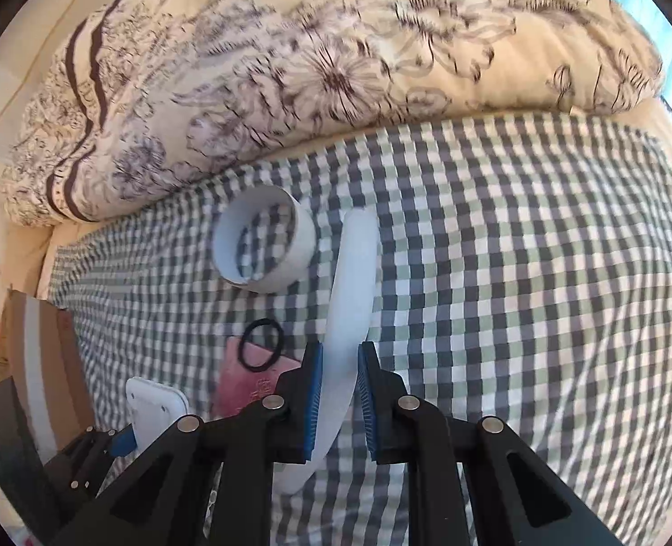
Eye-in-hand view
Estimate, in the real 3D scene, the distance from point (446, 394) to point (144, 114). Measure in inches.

That's roughly 17in.

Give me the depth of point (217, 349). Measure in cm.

Depth: 21cm.

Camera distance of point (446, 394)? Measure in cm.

Estimated at 15cm.

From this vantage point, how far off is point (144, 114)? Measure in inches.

I'd estimate 10in.

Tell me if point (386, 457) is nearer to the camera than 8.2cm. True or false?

True

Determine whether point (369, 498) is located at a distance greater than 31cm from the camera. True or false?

False

